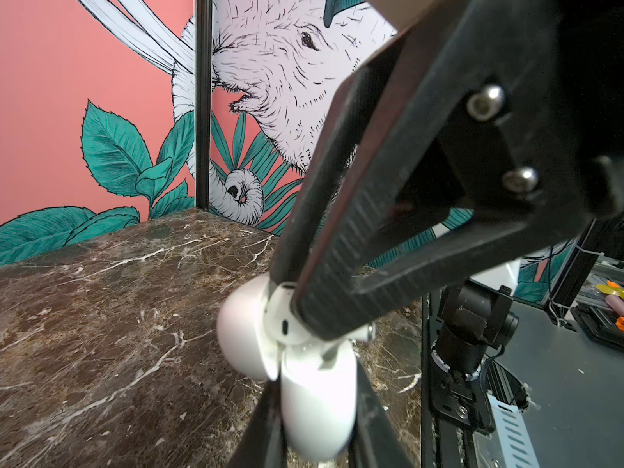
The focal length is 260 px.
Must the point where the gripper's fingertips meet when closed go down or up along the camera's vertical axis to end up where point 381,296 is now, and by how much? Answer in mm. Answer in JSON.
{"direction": "up", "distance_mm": 33}

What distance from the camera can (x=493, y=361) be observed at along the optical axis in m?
0.440

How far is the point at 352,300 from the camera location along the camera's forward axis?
6.6 centimetres

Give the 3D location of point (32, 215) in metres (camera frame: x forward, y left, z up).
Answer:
(0.528, 0.549, 0.035)

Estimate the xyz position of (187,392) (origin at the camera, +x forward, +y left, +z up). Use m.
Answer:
(0.323, 0.149, -0.178)

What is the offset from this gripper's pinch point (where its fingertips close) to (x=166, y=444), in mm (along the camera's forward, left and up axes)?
(178, 149, -151)

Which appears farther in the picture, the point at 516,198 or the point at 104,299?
the point at 104,299

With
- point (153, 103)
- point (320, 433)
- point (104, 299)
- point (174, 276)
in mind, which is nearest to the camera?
point (320, 433)

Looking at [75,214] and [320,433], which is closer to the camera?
[320,433]

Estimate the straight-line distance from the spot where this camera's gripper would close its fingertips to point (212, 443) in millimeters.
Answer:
264

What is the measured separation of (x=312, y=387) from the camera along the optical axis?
0.063 meters

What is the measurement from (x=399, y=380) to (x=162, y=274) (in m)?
0.456

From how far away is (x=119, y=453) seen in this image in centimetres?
26.3

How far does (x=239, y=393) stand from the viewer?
0.333m

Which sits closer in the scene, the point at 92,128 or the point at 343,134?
the point at 343,134

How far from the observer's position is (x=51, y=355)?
33.9 centimetres

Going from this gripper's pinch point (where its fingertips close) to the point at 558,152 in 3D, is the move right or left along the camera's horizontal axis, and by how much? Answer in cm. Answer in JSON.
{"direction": "right", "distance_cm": 5.5}

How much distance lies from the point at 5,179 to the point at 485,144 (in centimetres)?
73.0

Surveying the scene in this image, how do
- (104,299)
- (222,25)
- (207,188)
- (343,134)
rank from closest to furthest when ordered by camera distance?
(343,134)
(104,299)
(222,25)
(207,188)

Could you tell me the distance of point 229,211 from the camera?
0.900 m

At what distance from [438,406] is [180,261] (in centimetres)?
51.8

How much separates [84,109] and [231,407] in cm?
63.9

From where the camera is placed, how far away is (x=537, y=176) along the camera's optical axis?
0.062m

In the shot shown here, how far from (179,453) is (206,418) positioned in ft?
0.120

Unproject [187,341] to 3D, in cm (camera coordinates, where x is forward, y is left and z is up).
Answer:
(39.0, 18.0, -14.5)

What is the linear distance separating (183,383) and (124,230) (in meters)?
0.469

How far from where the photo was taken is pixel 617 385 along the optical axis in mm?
436
